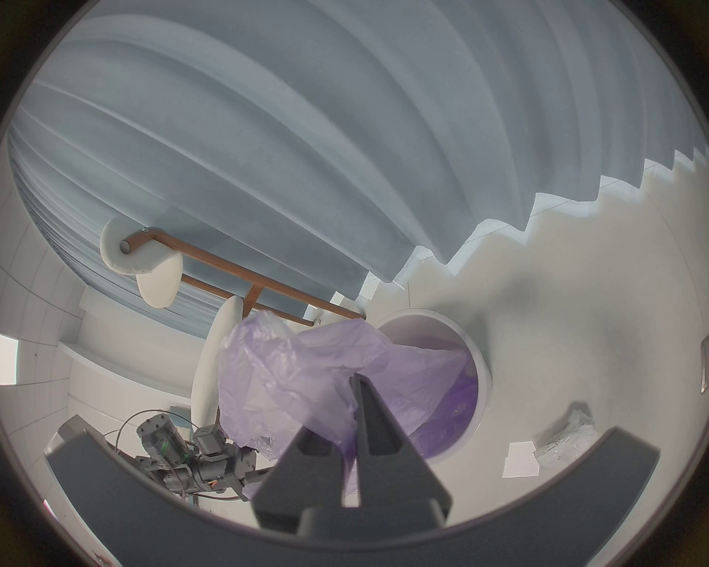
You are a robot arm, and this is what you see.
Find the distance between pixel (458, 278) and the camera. Approximately 48.9 cm
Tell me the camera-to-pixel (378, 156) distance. Approximately 27.7 cm
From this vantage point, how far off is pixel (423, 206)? Approximately 36.4 cm
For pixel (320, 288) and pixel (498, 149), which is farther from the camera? Pixel (320, 288)
